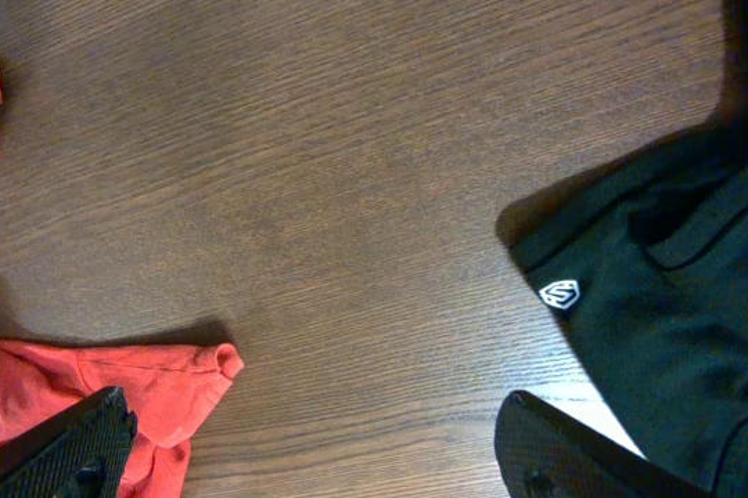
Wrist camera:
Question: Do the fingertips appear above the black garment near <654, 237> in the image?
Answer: No.

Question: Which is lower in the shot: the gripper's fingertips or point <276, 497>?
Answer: Point <276, 497> is lower in the shot.

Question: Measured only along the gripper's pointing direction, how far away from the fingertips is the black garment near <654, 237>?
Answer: 11.8 cm or so.

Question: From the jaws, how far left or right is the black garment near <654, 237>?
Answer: Just about 15.7 cm right.

